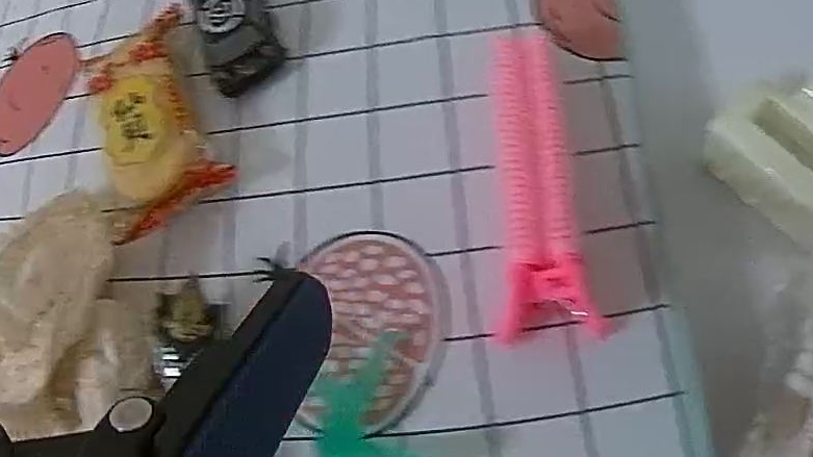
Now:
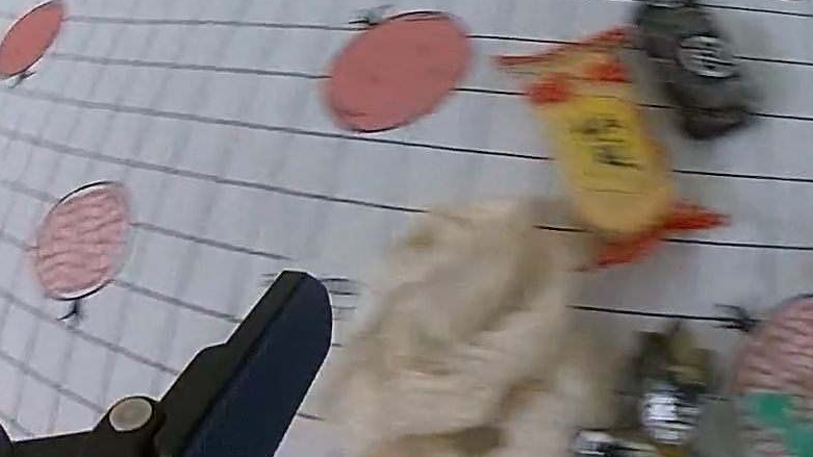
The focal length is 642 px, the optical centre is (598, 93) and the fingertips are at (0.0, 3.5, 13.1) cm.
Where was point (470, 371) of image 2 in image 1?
[42, 344]
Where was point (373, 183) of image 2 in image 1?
[10, 200]
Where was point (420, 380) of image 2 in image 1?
[13, 358]
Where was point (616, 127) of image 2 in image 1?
[140, 103]
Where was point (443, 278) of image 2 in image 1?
[6, 267]
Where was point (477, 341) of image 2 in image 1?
[46, 317]
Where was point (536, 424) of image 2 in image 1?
[89, 388]
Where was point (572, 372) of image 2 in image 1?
[107, 338]
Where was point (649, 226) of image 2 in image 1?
[166, 191]
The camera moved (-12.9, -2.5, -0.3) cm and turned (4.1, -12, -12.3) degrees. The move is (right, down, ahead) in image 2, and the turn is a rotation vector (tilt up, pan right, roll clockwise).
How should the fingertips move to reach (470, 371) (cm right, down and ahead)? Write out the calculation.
Same point in image 1: (42, 344)
Lens distortion: too large to triangulate
Depth by eye ≈ 16.9 cm
Right of the camera ≈ -3.7 cm
Down from the camera ≈ 7.9 cm
From the fingertips = (right, down, depth) - fingertips = (-3.7, 7.9, 16.9) - (0.0, 3.5, 13.1) = (-3.7, 4.4, 3.8) cm
Between the fingers? no
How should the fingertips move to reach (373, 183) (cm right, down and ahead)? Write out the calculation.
Same point in image 1: (10, 200)
Lens distortion: too large to triangulate
Depth by eye ≈ 23.9 cm
Right of the camera ≈ -8.8 cm
Down from the camera ≈ 3.5 cm
From the fingertips = (right, down, depth) - fingertips = (-8.8, 3.5, 23.9) - (0.0, 3.5, 13.1) = (-8.8, 0.0, 10.8) cm
Between the fingers? no
